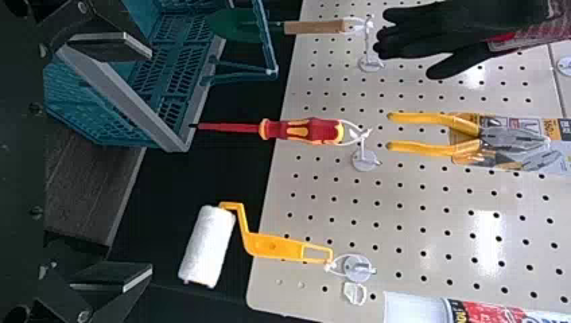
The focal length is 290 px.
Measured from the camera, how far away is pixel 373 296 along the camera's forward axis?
0.355m

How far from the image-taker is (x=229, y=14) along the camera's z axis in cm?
44.8

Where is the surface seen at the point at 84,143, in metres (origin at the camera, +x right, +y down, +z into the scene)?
(-0.305, -0.025, 0.430)

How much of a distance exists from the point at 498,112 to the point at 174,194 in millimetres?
520

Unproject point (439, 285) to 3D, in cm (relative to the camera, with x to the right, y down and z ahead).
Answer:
(17.8, 15.0, 34.5)

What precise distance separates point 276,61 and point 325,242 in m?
0.342

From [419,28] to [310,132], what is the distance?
20.9 cm

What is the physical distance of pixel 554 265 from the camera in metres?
0.334

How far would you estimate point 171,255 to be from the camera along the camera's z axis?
458 mm

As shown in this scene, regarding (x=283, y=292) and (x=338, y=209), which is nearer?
(x=283, y=292)

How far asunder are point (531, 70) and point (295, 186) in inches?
15.49

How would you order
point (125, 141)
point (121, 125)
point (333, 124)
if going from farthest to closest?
1. point (125, 141)
2. point (121, 125)
3. point (333, 124)

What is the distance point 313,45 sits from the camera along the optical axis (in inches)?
20.62

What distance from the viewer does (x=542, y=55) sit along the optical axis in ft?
1.448

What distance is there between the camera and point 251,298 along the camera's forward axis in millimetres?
370

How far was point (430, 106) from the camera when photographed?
437 mm

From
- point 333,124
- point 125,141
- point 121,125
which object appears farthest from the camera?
point 125,141

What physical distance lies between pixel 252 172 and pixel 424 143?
26.8cm

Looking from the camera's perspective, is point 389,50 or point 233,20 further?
point 233,20

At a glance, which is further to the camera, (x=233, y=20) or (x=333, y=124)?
(x=233, y=20)

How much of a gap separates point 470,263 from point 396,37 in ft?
0.997

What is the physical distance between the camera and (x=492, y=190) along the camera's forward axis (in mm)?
377

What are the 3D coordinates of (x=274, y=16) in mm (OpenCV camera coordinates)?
(-32, -287, 583)
